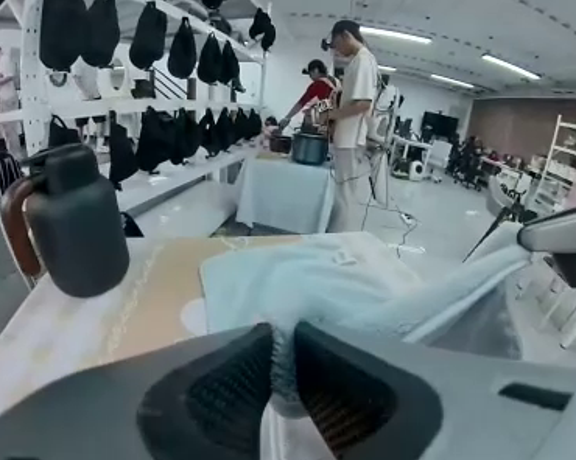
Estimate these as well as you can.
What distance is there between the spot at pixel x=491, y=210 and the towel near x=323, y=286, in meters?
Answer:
2.133 m.
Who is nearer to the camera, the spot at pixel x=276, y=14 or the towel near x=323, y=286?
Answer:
The towel near x=323, y=286.
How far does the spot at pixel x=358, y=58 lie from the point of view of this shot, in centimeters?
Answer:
117.3 cm.
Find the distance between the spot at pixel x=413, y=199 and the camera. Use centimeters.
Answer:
335.9 cm.
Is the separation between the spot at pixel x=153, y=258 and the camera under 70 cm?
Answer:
Yes.
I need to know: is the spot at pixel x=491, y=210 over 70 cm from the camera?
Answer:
Yes.
